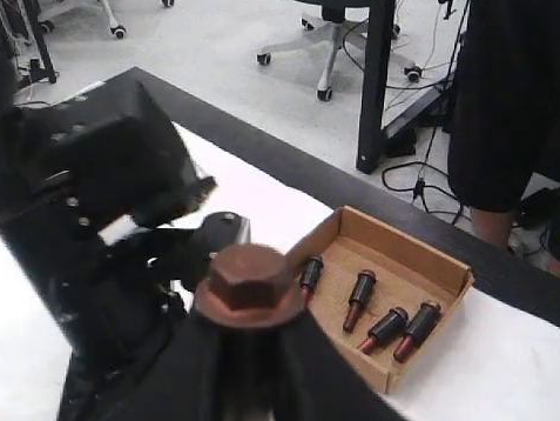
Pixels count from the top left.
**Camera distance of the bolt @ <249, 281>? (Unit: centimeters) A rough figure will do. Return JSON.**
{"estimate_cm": 10}

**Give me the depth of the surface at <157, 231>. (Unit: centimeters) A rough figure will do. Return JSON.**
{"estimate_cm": 33}

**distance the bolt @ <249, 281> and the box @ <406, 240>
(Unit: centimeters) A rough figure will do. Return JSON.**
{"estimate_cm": 56}

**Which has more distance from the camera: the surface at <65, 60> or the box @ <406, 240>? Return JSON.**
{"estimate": "surface at <65, 60>"}

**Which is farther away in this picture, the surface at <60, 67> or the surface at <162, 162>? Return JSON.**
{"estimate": "surface at <60, 67>"}

